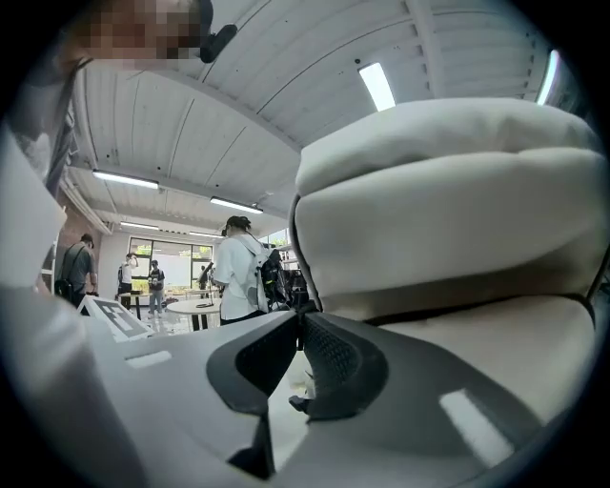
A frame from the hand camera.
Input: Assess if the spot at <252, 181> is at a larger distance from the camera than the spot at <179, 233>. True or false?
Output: False.
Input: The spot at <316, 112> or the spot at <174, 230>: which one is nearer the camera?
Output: The spot at <316, 112>.
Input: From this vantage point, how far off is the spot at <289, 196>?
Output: Roughly 3.26 m.
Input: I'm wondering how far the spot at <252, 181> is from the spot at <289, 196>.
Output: Roughly 0.96 m.
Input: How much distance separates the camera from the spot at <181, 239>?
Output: Roughly 4.26 m.
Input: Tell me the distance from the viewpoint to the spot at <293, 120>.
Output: Roughly 1.49 m.
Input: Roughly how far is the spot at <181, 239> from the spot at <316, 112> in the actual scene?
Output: Roughly 5.58 m.
